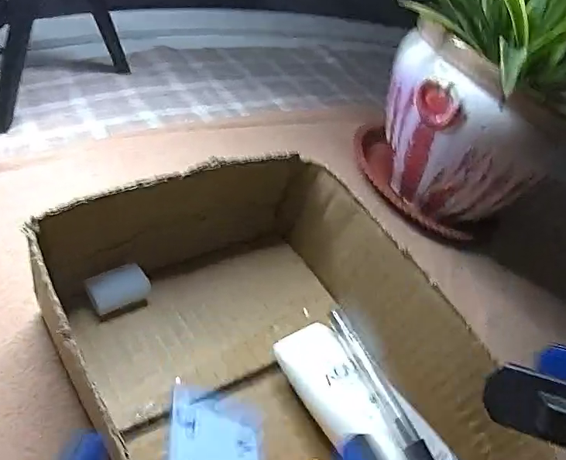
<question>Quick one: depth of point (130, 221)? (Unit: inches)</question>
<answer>It's 9.1 in away.</answer>
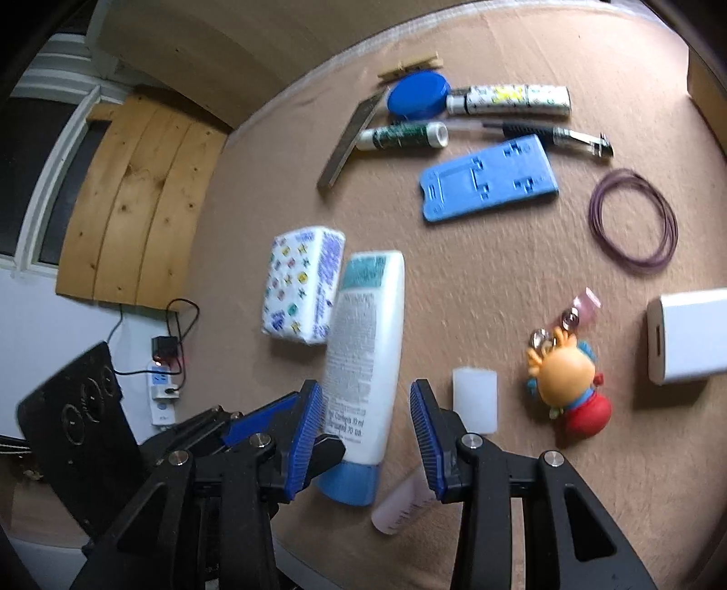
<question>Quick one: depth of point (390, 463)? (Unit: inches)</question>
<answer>It's 5.9 in away.</answer>
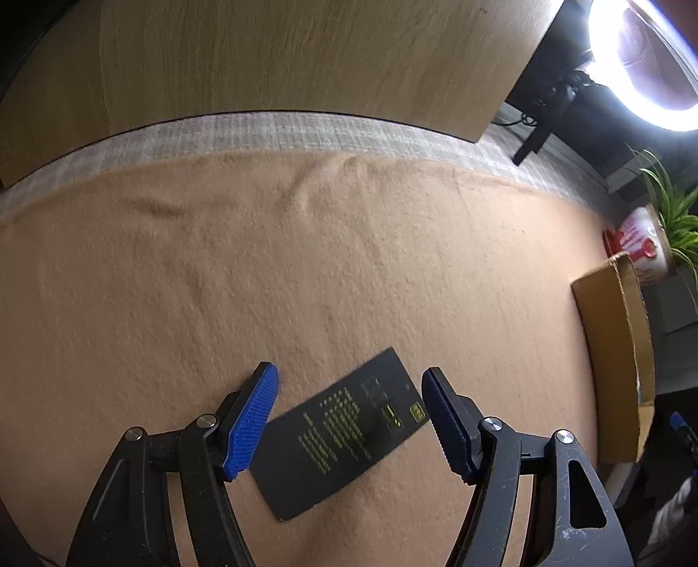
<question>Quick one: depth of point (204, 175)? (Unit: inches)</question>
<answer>It's 5.6 in away.</answer>
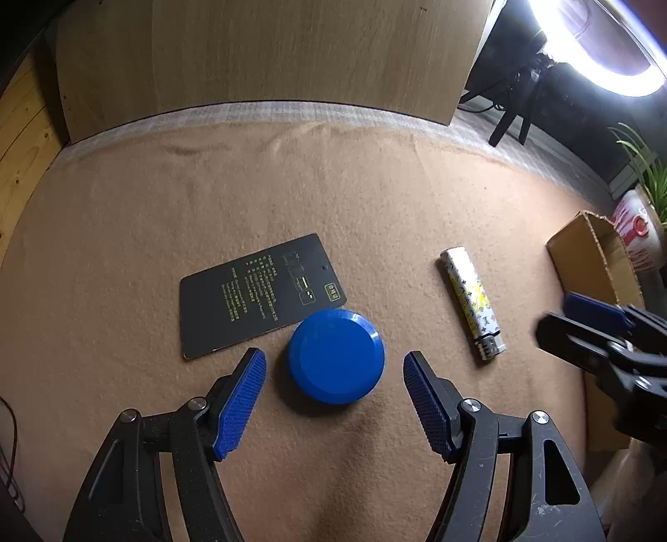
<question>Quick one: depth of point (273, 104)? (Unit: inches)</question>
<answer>It's 9.3 in away.</answer>
